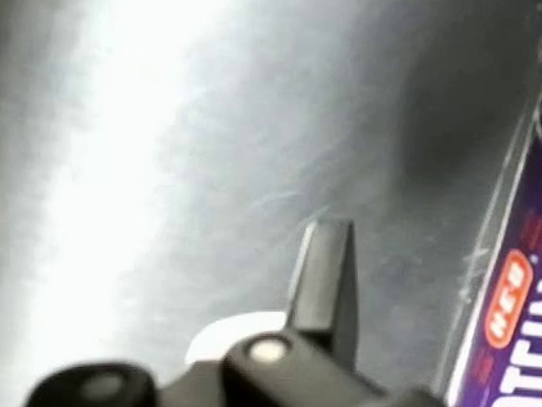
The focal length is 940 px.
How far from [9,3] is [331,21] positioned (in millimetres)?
50

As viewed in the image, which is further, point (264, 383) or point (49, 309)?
point (49, 309)

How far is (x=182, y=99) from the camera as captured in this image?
0.553ft

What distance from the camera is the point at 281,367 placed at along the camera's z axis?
11.6 centimetres

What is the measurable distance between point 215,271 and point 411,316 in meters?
0.041

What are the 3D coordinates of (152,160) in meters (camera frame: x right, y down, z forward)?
(-0.021, -0.008, 0.175)

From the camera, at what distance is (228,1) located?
0.158 m

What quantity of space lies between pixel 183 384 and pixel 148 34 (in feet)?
0.210

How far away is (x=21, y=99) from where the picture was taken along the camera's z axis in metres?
0.165

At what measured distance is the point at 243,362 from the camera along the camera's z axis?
11.7 cm

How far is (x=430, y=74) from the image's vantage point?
0.535 feet

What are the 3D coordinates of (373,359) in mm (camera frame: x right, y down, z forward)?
(22, 33, 201)

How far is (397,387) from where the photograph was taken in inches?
8.08

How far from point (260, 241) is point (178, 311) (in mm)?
23

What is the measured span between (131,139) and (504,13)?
0.069 m

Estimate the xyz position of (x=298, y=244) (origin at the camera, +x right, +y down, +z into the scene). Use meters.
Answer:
(0.006, 0.008, 0.186)

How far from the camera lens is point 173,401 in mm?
120

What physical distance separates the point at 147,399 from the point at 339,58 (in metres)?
0.073

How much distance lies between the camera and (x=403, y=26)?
0.520ft
